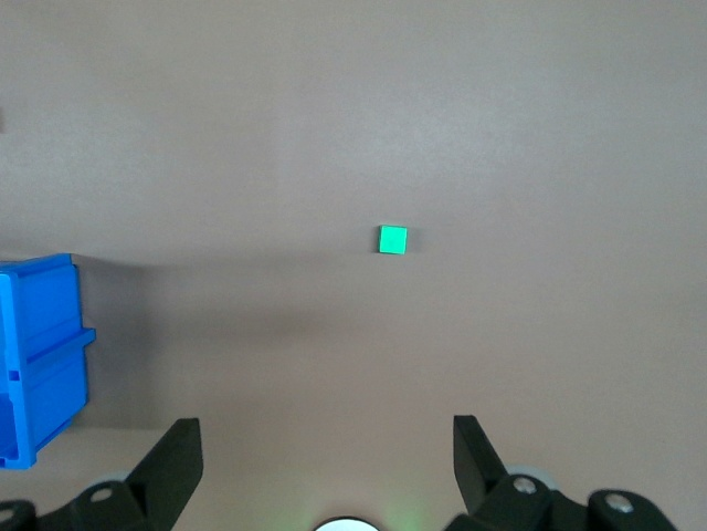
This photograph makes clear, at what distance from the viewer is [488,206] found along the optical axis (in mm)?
615

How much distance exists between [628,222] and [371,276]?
382 millimetres

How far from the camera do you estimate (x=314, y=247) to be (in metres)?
0.63

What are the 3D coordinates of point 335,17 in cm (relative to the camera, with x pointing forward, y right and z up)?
(56.9, -2.8, 33.5)

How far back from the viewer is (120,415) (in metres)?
0.68

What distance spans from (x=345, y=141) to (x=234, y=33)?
20.5 cm

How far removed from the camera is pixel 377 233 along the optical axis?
2.047ft

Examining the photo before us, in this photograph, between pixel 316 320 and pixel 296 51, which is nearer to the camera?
pixel 296 51

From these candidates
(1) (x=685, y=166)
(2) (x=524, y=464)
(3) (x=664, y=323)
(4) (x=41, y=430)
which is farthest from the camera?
(2) (x=524, y=464)

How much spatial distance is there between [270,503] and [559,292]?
0.58 m

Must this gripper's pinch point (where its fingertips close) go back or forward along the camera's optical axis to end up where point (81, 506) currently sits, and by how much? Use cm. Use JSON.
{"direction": "back", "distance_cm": 6.4}

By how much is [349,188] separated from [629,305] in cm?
45.6

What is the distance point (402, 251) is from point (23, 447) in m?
0.54

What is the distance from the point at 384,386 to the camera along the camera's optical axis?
66.7 centimetres

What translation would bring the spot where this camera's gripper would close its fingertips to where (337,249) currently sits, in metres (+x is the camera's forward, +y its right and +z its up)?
(0.464, -0.017, 0.086)

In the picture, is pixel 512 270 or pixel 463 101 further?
pixel 512 270

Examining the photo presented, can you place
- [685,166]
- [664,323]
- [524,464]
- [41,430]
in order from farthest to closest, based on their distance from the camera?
[524,464]
[664,323]
[685,166]
[41,430]

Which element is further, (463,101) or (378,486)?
(378,486)

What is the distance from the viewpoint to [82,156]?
60.4 centimetres

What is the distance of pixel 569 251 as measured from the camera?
62.6 cm

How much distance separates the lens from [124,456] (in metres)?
0.69

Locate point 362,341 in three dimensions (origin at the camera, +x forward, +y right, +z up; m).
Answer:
(0.654, 0.010, -0.113)

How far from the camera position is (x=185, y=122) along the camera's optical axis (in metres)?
0.59

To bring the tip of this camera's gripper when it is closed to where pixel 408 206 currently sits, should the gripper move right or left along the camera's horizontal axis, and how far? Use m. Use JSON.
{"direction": "right", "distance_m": 0.085}

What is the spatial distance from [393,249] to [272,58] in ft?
1.01

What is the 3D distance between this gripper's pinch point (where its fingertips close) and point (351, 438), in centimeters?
56.3

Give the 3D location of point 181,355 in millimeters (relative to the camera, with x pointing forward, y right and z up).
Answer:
(660, -270, -137)
